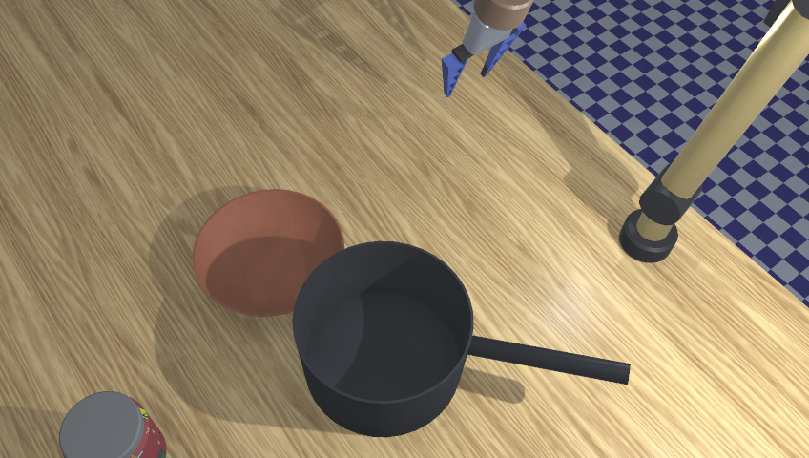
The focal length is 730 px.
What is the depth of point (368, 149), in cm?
109.2
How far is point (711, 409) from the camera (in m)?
0.878
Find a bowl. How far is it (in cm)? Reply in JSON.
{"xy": [263, 250], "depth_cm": 98.2}
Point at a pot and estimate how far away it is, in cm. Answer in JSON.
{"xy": [401, 339], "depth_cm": 91.4}
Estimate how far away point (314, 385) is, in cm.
80.5
